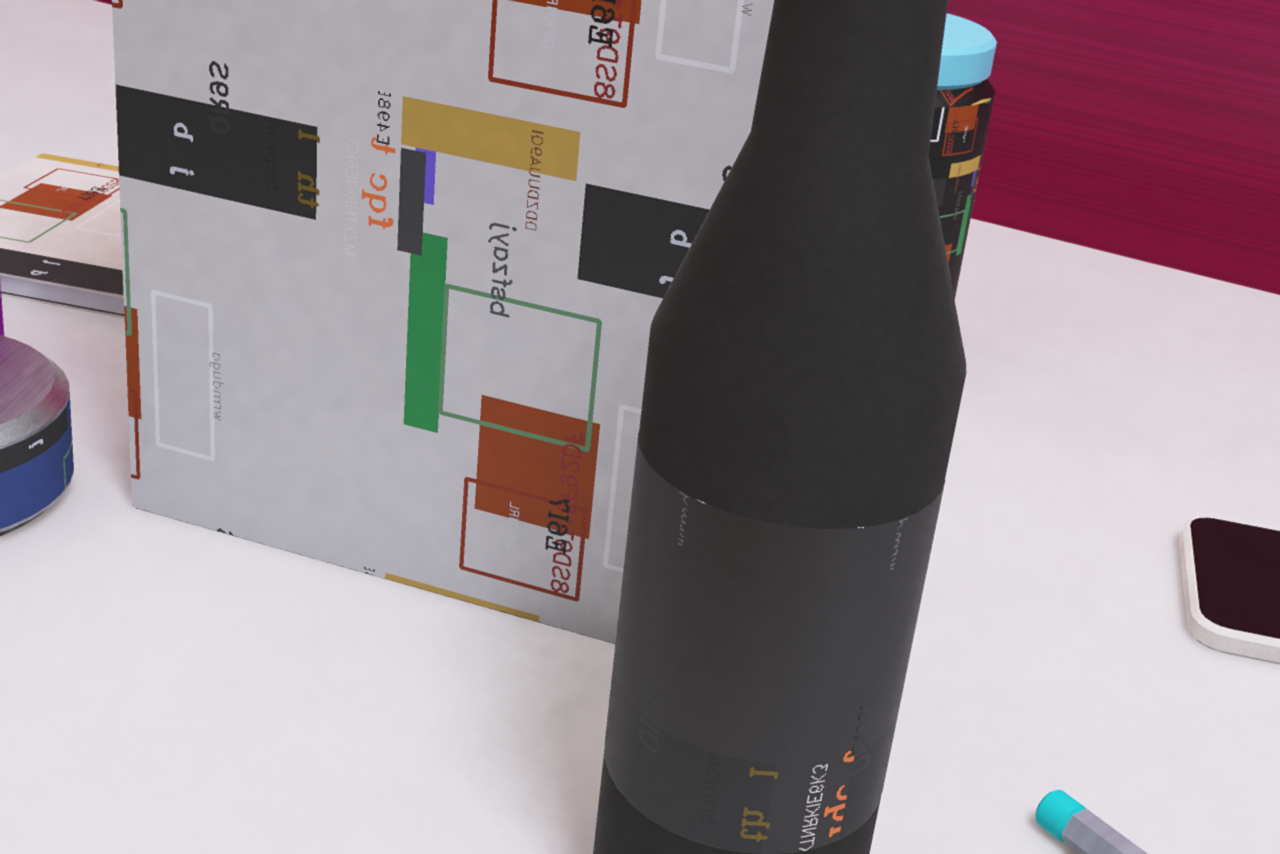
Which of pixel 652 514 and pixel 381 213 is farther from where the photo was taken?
pixel 381 213

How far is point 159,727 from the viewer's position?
42.4cm

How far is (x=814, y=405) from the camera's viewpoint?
29.9 cm

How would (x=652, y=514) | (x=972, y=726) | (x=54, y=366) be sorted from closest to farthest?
(x=652, y=514)
(x=972, y=726)
(x=54, y=366)

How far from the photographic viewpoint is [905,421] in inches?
12.00

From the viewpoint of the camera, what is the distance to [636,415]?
443 millimetres

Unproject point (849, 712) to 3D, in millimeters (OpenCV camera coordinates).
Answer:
(40, 55, 332)

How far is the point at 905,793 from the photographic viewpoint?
1.408 ft

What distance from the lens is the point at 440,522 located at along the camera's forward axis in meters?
0.478

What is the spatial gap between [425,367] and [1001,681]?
0.592ft

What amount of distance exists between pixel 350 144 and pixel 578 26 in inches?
2.82

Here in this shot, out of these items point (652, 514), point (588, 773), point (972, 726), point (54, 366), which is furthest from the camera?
point (54, 366)

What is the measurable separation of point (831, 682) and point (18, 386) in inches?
11.24

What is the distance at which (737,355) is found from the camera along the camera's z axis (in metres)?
0.302

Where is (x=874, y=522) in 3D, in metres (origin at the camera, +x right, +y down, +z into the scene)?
(0.042, 0.017, 0.312)

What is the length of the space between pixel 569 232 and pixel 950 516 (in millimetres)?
193

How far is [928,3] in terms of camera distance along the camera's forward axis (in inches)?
11.26

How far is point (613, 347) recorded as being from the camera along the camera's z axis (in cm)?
43.8

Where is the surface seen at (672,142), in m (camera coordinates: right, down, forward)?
(0.008, -0.068, 0.410)

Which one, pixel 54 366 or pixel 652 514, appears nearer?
pixel 652 514

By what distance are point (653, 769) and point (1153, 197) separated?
70.7cm

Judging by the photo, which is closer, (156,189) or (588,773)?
(588,773)

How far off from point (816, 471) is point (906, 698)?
0.179m
